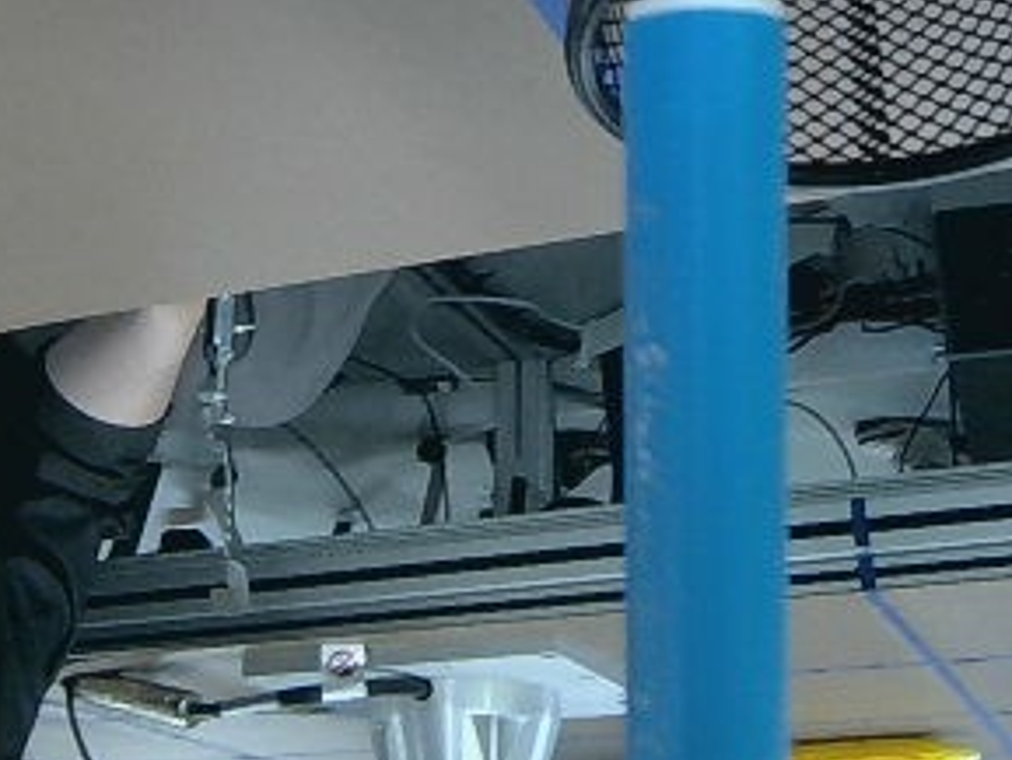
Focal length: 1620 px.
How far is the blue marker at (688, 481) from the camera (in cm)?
14.4
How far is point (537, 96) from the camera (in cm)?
44.5
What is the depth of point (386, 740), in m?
1.296
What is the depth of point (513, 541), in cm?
119.2
